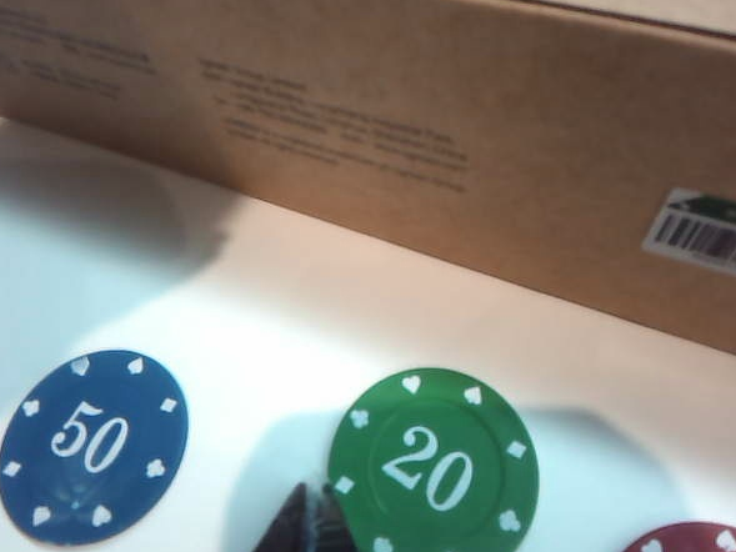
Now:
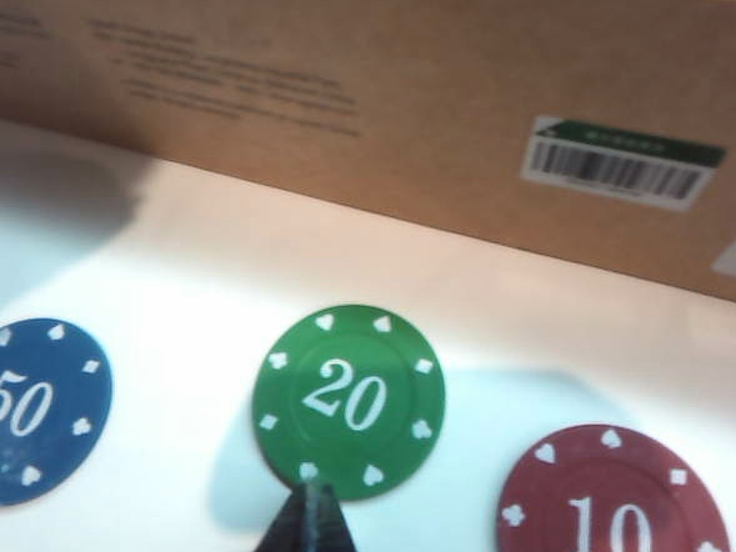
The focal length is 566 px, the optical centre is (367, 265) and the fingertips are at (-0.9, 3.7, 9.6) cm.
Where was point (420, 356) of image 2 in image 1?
[513, 438]
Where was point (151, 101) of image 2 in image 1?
[249, 141]
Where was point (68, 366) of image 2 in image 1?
[145, 403]
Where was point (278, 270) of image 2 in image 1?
[363, 321]
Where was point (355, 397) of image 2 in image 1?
[439, 472]
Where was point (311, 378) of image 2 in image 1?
[393, 443]
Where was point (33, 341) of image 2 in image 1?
[111, 373]
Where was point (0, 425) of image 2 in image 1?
[74, 458]
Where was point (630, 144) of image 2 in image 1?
out of view
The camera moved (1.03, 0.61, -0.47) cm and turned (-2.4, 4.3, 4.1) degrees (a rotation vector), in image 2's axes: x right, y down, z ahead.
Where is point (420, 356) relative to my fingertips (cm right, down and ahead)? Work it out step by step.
Same point in image 1: (513, 438)
Lens distortion: small
Corrected for the turn = (513, 438) rotated by (2.4, -4.3, -4.1) degrees = (478, 401)
Parallax in x = 478 - 420 = 58 px
Pixels from centre = 478 - 367 = 111 px
Depth = (focal length * move right - pixels from centre * move ahead) / parallax = (566 * 1.03 - 111 * (-0.47)) / 58 = (582.98 - (-52.17)) / 58 = 635.15 / 58 = 11.0 cm
Right of the camera = (x - centre x) * depth / focal length = (420 - 367) * 11.0 / 566 = 1.0 cm
Down from the camera = (y - centre y) * depth / focal length = (356 - 265) * 11.0 / 566 = 1.8 cm
From the fingertips = (right, down, depth) - fingertips = (1.0, 1.8, 11.0) - (-0.9, 3.7, 9.6) = (1.9, -1.9, 1.4) cm
Between the fingers? no
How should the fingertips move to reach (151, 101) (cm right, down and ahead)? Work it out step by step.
Same point in image 1: (249, 141)
Lens distortion: small
Corrected for the turn = (249, 141) rotated by (2.4, -4.3, -4.1) degrees = (193, 124)
Parallax in x = 193 - 151 = 42 px
Pixels from centre = 193 - 367 = -174 px
Depth = (focal length * move right - pixels from centre * move ahead) / parallax = (566 * 1.03 - (-174) * (-0.47)) / 42 = (582.98 - 81.78) / 42 = 501.2 / 42 = 11.9 cm
Right of the camera = (x - centre x) * depth / focal length = (151 - 367) * 11.9 / 566 = -4.5 cm
Down from the camera = (y - centre y) * depth / focal length = (101 - 265) * 11.9 / 566 = -3.4 cm
From the fingertips = (right, down, depth) - fingertips = (-4.5, -3.4, 11.9) - (-0.9, 3.7, 9.6) = (-3.6, -7.1, 2.3) cm
Between the fingers? no
